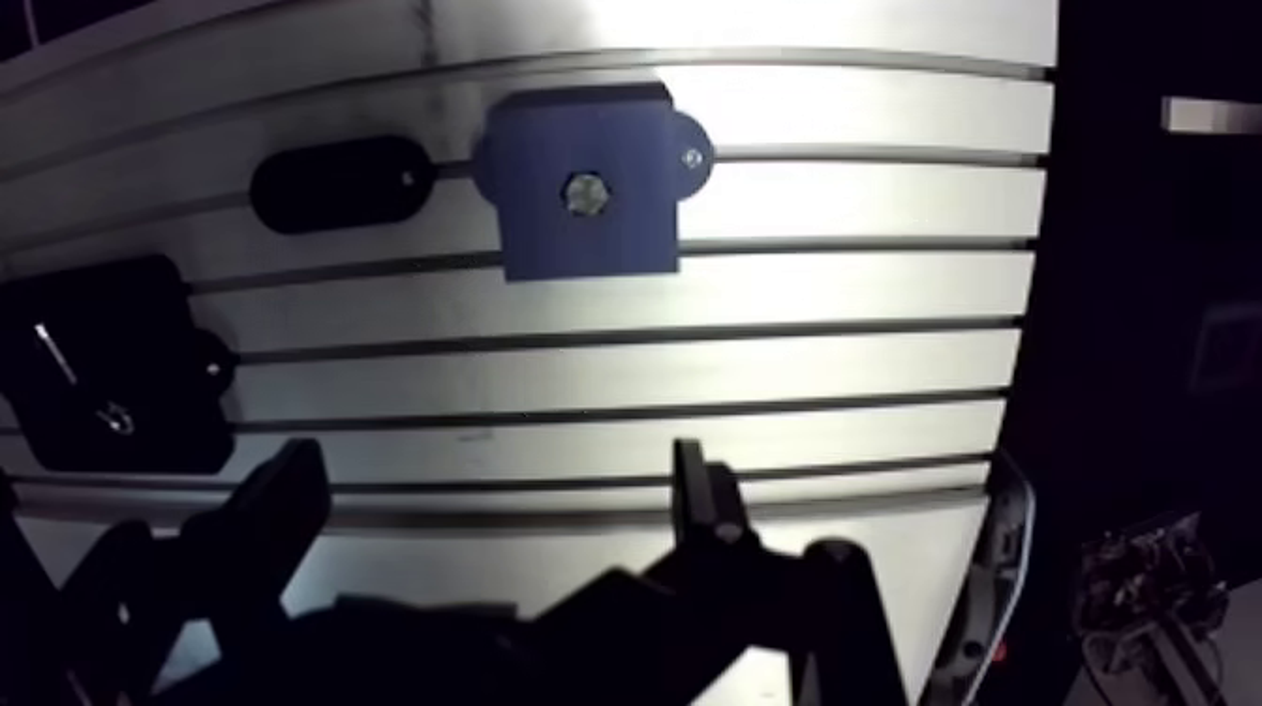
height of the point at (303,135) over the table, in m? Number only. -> 0.000
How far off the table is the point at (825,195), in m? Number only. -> 0.000
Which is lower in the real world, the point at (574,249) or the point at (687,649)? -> point at (574,249)
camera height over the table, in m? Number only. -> 0.355
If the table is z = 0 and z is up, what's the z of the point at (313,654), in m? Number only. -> 0.298
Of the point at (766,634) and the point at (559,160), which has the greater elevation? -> point at (766,634)
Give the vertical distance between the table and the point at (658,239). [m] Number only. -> 0.069
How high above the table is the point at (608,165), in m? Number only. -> 0.069
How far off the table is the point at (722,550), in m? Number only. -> 0.266
